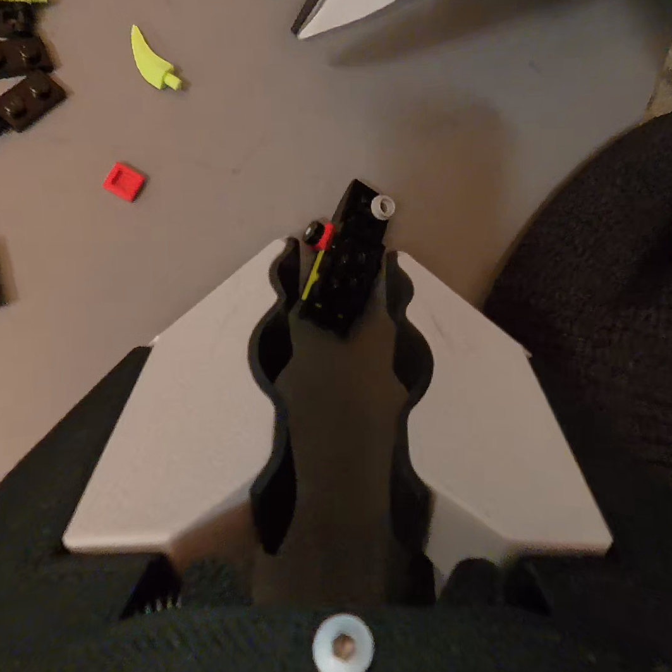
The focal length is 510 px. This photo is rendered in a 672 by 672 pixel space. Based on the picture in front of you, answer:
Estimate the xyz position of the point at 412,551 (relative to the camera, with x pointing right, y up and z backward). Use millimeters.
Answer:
(25, -68, -169)

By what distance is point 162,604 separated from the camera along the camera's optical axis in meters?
0.066

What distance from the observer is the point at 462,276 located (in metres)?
0.184

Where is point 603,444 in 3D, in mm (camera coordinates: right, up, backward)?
(41, -16, -77)

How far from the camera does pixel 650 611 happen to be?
0.190 feet

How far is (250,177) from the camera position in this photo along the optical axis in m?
0.153

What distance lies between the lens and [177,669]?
0.169 feet

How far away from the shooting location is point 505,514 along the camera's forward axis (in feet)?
0.223

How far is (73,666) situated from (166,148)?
0.417 ft

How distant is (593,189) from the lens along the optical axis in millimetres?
189

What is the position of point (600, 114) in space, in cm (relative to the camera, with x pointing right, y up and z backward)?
(12.1, 10.2, -22.1)

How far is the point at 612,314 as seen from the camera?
0.154 meters

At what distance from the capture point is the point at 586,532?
0.215 feet
